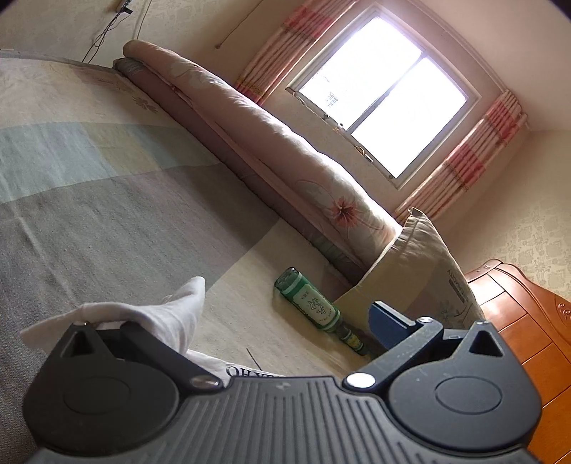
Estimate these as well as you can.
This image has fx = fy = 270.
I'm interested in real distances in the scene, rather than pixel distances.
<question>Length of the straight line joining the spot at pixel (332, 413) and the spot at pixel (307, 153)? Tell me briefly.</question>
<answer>About 0.71 m.</answer>
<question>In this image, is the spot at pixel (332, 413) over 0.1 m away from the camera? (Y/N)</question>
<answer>N</answer>
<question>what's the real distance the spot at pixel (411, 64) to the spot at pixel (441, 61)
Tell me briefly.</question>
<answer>My estimate is 0.33 m.</answer>
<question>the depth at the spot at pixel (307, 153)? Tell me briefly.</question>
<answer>Estimated at 0.70 m.</answer>
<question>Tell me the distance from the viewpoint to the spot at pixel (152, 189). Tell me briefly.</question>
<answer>Somewhere near 0.41 m.</answer>
